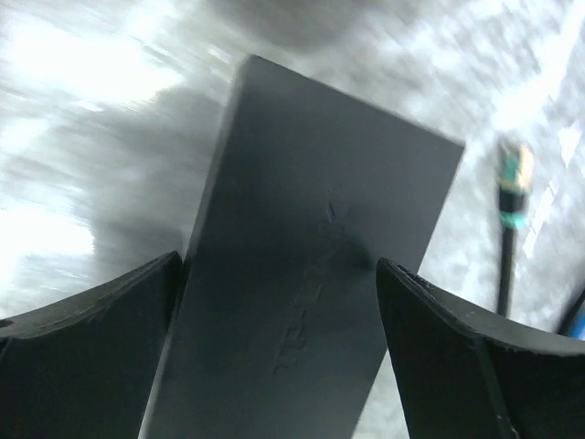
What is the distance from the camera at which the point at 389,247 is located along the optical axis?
15.2cm

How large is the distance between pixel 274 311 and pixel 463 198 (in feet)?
0.396

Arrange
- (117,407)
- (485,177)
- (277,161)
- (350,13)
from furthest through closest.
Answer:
(485,177)
(350,13)
(277,161)
(117,407)

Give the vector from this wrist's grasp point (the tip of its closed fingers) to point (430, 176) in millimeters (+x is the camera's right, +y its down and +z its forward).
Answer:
(64, -37, 0)

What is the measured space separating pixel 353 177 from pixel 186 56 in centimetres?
7.8

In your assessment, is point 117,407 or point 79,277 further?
point 79,277

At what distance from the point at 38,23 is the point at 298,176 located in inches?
3.97

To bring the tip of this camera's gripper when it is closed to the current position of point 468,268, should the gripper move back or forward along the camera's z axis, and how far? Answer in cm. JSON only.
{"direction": "forward", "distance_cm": 5.6}

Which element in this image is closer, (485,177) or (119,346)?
(119,346)

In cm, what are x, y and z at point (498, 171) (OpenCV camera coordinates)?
(11.3, -2.8, 19.4)

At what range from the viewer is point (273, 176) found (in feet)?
0.421

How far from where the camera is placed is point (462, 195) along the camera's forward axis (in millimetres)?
190

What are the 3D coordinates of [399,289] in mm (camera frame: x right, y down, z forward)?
(35, 22, 116)

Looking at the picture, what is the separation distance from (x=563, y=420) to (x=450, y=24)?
6.58 inches

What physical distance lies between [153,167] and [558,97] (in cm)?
21.3

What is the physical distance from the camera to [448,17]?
162 mm

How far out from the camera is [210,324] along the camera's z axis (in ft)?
0.444

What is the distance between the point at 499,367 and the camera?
0.199ft

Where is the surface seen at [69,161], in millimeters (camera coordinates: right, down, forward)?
(-82, -22, 131)

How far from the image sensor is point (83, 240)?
0.140m

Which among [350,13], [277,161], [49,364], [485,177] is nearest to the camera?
[49,364]

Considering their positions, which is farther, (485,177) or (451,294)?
(485,177)

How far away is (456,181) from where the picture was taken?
0.186 metres

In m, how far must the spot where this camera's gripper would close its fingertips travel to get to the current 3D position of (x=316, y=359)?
0.045

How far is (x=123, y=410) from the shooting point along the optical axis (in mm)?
101

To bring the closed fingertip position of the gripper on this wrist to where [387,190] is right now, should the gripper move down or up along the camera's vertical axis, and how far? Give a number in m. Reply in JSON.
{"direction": "up", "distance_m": 0.030}

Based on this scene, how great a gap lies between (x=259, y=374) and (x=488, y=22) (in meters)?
0.192
